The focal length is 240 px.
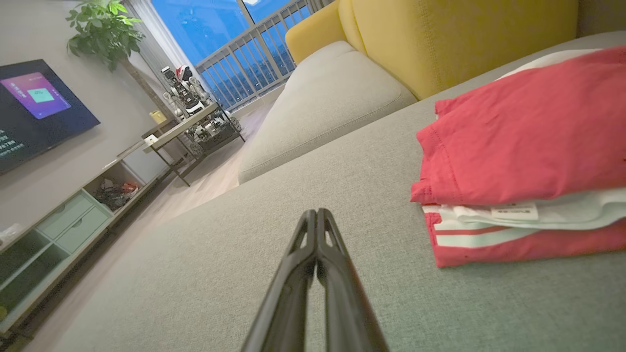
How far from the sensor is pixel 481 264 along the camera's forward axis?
16.6 cm

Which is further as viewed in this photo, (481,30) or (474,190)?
(481,30)

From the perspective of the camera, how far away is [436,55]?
0.499m

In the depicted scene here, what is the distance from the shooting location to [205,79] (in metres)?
3.582

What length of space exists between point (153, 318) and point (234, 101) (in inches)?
150.04

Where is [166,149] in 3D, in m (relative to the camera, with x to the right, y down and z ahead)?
(-1.590, -0.279, 2.601)

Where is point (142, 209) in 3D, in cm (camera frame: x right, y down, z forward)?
(-162.7, 33.3, 228.4)

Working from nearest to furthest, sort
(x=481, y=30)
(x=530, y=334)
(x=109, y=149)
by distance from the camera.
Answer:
(x=530, y=334) < (x=481, y=30) < (x=109, y=149)

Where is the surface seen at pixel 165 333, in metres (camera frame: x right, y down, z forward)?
(-0.167, 0.179, 0.267)

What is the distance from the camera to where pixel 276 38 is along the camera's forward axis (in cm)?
327.3

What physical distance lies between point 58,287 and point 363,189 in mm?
2665

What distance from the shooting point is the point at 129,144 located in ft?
8.785

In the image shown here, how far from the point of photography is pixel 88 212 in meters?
1.844

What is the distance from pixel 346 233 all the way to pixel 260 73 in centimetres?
368.4

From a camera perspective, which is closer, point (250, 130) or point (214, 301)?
point (214, 301)

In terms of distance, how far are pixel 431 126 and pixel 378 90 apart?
44.7 centimetres

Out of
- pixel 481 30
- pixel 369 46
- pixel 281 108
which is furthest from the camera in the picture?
pixel 369 46

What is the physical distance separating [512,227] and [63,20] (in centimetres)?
408.1

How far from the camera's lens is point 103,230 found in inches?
75.76

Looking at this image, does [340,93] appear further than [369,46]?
No

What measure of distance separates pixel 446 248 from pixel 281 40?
12.046 feet

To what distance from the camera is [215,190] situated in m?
1.710

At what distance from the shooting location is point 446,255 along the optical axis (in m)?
0.177
